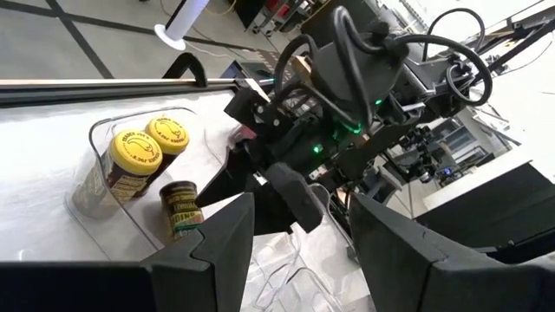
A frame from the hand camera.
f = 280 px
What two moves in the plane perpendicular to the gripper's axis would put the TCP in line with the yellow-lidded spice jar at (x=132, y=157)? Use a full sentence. It's 15 cm to the left and 4 cm down in the gripper's frame.
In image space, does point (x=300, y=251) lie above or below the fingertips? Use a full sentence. In the photo, point (x=300, y=251) is below the fingertips.
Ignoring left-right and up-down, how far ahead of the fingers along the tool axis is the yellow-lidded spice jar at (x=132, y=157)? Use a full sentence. The forward offset of the yellow-lidded spice jar at (x=132, y=157) from the gripper's fingertips along the approach axis is 16 cm.
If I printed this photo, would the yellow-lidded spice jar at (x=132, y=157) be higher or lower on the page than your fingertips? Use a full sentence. The yellow-lidded spice jar at (x=132, y=157) is higher in the photo.
